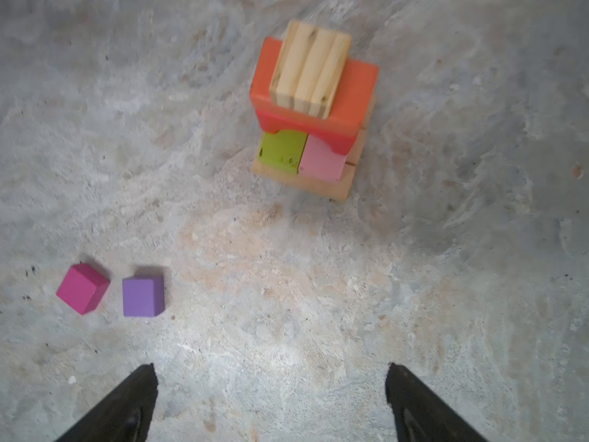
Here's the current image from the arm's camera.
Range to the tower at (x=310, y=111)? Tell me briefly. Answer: I'd estimate 125 millimeters.
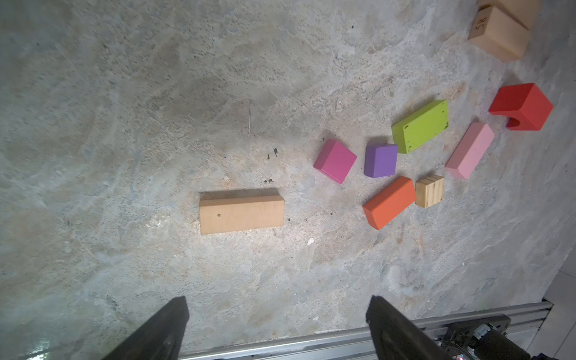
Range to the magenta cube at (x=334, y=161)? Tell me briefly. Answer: I'd estimate 190 millimeters.
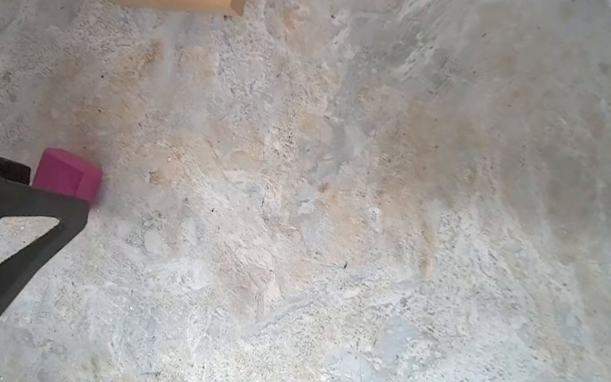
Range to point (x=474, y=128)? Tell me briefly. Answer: I'd estimate 196 millimeters.
